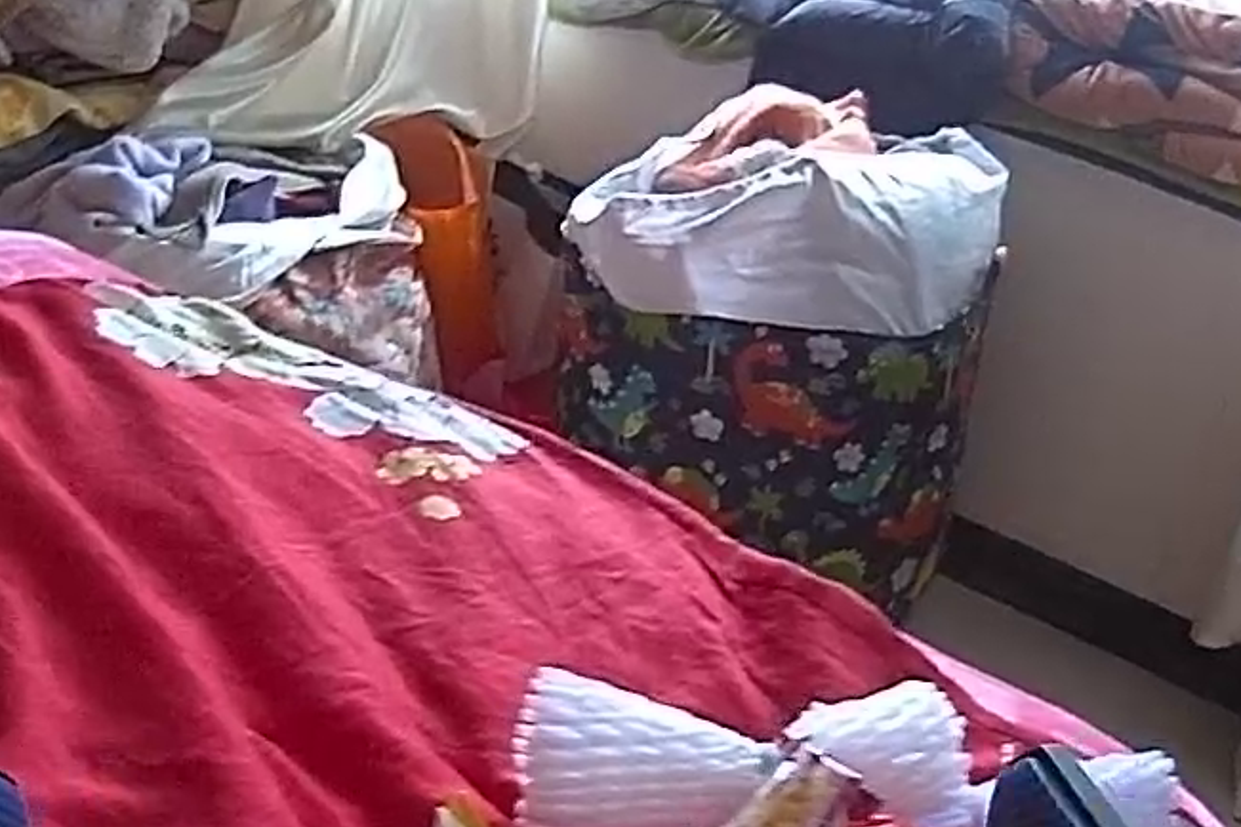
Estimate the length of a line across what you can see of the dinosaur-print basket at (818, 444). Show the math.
Physical size ≈ 49.2 cm
Edge pixels: (560, 421), (962, 451)
Size in the image = sqrt((962 - 560)^2 + (451 - 421)^2) = 403 px
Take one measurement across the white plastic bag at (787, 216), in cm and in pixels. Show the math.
Physical size ≈ 18.1 cm
Edge pixels: (785, 157), (791, 326)
Size in the image = sqrt((791 - 785)^2 + (326 - 157)^2) = 169 px
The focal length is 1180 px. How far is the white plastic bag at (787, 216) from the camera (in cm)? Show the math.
Depth = focal length * physical size / size in the image = 1180 * 18.1 / 169 = 126.4 cm
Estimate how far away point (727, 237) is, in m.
1.20
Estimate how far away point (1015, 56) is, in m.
1.40
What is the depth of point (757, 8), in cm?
160.1
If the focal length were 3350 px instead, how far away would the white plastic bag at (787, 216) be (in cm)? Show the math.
Depth = focal length * physical size / size in the image = 3350 * 18.1 / 169 = 358.8 cm
